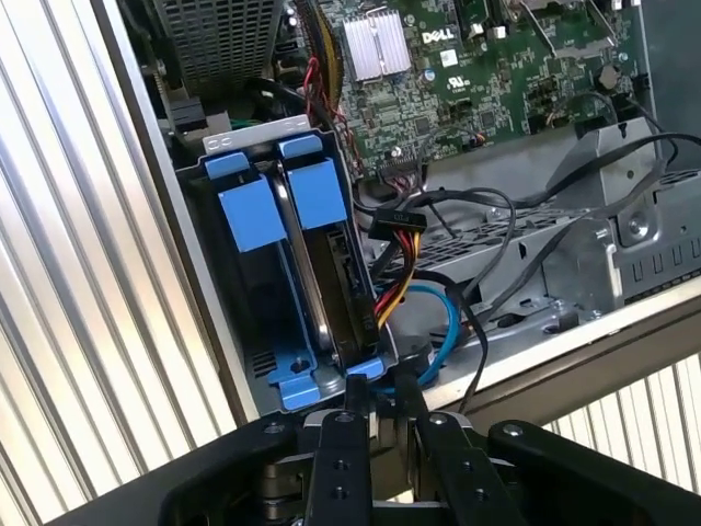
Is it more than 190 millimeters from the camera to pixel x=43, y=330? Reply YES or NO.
YES
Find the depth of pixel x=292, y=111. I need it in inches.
I'd estimate 10.3 inches.
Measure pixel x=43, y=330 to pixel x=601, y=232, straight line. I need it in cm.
Around 36.8 centimeters.
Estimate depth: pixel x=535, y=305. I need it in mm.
Close to 278 millimeters.
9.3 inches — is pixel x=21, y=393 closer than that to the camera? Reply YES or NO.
NO
